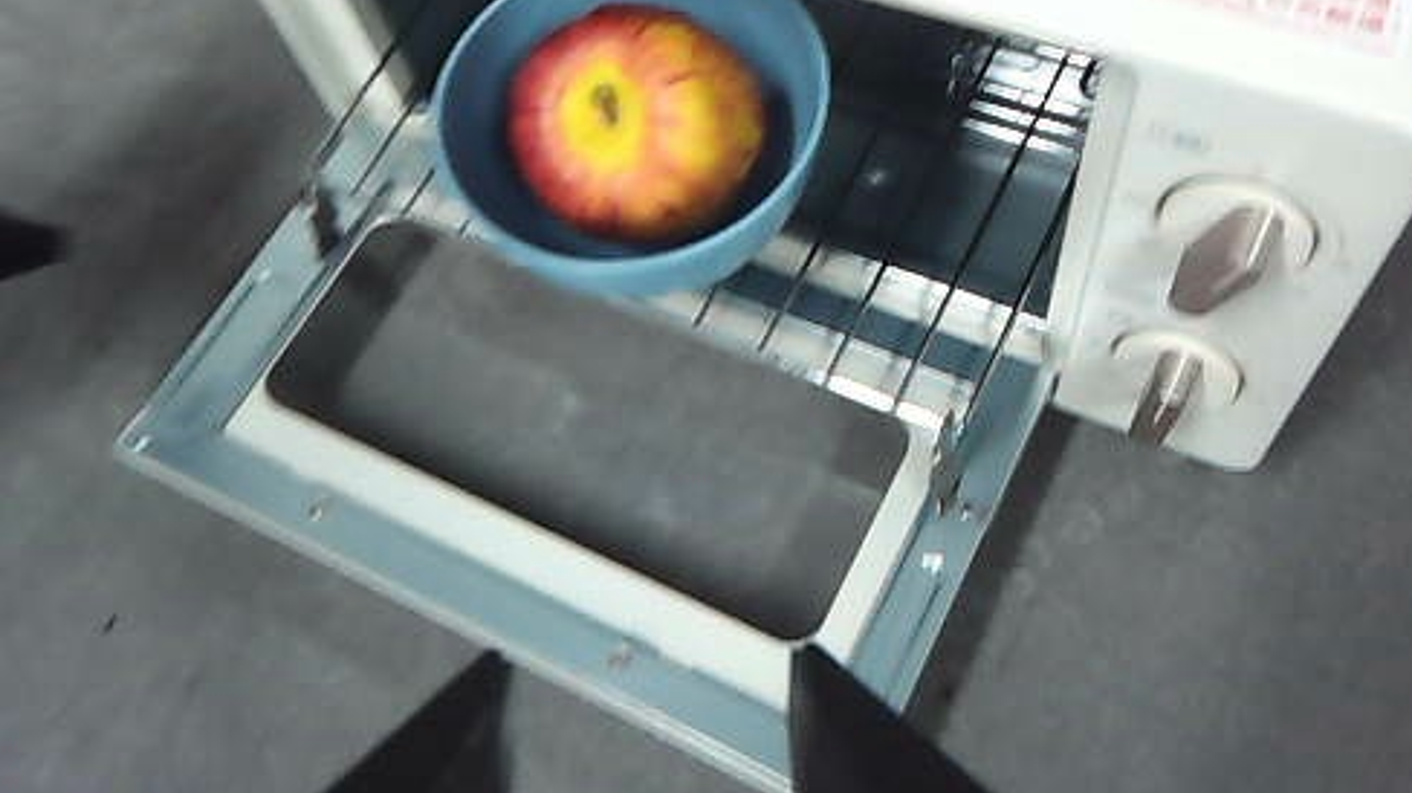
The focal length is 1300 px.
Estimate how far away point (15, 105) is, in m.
0.610
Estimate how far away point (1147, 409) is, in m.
0.374
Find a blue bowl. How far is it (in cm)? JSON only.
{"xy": [753, 13], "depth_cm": 37.6}
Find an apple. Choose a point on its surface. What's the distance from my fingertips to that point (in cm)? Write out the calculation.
Where the fingertips would meet: at (655, 691), depth: about 12.3 cm
Apple: at (632, 105), depth: about 36.6 cm
Forward = object depth - fingertip depth = 36.6 - 12.3 = 24.3 cm
Right of the fingertips: about -0.5 cm
Down from the fingertips: about -10.6 cm
Total distance = sqrt(forward^2 + right^2 + down^2) = sqrt(24.3^2 + (-0.5)^2 + (-10.6)^2) = 26.5 cm
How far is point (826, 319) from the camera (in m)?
0.475
